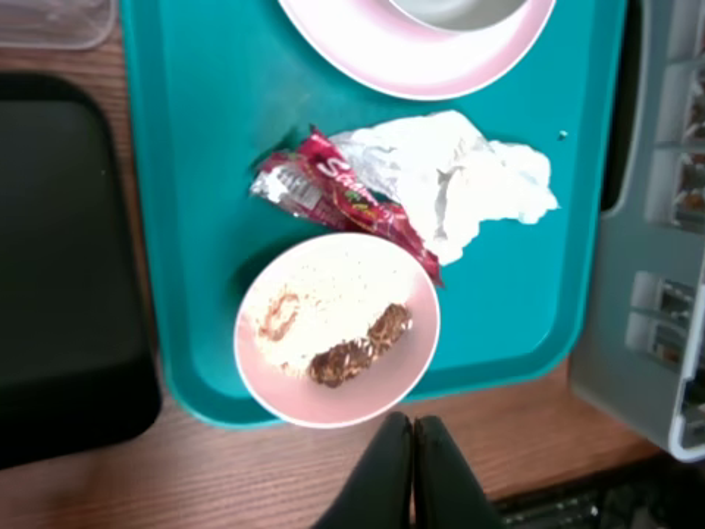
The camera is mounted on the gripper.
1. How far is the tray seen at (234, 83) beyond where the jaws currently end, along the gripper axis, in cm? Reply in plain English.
Approx. 20.7 cm.
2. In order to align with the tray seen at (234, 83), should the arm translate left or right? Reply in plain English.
For the tray seen at (234, 83), it's left.
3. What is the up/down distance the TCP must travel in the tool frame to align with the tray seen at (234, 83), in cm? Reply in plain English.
The tray seen at (234, 83) is 4.7 cm up.
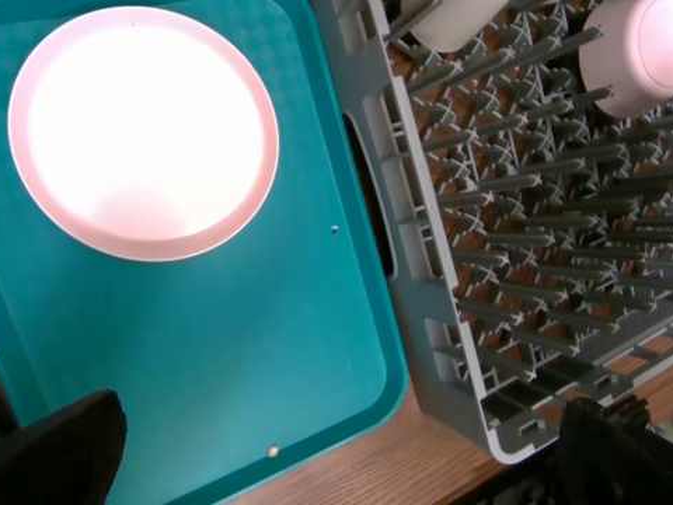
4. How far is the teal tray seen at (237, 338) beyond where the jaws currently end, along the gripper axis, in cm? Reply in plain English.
Approx. 24.5 cm.
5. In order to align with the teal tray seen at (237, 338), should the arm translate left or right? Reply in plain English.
For the teal tray seen at (237, 338), it's left.
